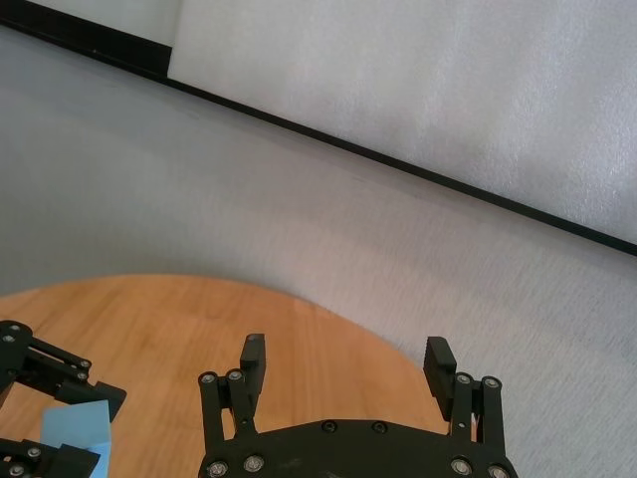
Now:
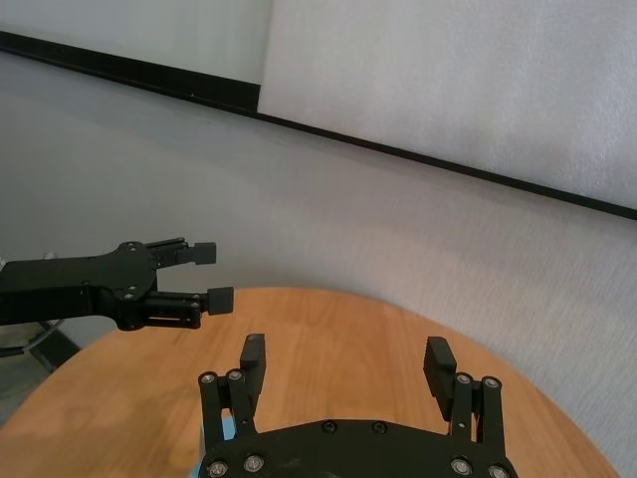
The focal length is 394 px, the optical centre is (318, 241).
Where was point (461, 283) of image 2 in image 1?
[375, 279]
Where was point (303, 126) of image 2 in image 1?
[217, 98]
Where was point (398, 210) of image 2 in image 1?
[315, 199]
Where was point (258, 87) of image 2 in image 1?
[169, 49]
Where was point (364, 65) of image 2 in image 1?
[288, 36]
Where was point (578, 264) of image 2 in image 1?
[488, 264]
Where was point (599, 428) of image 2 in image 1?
hidden
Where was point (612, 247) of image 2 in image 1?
[519, 248]
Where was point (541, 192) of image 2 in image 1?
[458, 188]
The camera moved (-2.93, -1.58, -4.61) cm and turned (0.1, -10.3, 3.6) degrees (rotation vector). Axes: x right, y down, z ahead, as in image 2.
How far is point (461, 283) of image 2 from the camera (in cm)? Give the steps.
Same point in image 1: (375, 279)
Lens distortion: small
Corrected for the turn = (375, 279) rotated by (-0.1, 10.3, -3.6) degrees = (452, 275)
Shift in x = 452 - 461 = -9 px, too small to triangulate
Depth by eye ~ 58.4 cm
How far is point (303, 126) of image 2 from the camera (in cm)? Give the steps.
Same point in image 1: (217, 98)
Lens distortion: small
Corrected for the turn = (217, 98) rotated by (-0.1, 10.3, -3.6) degrees = (282, 107)
Shift in x = 282 - 303 = -21 px
Pixels from centre = 282 - 318 = -36 px
Depth = (focal length * move right - pixels from centre * move ahead) / shift = (394 * (-2.93) - (-36) * (-4.61)) / (-21) = (-1154.42 - 165.96) / (-21) = -1320.38 / (-21) = 62.9 cm
